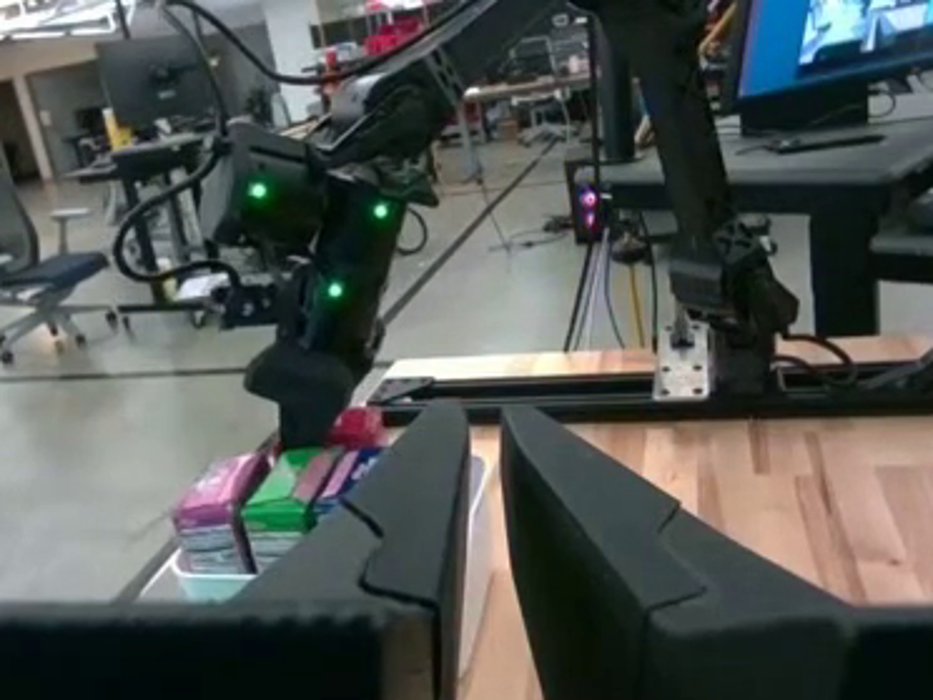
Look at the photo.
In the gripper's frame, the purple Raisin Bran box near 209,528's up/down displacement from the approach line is 9.6 in down.
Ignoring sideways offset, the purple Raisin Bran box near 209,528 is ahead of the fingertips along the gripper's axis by 12.3 in.
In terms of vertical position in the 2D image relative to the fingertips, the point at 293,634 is further down.
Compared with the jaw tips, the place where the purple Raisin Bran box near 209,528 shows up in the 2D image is lower.
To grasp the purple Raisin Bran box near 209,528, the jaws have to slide left.
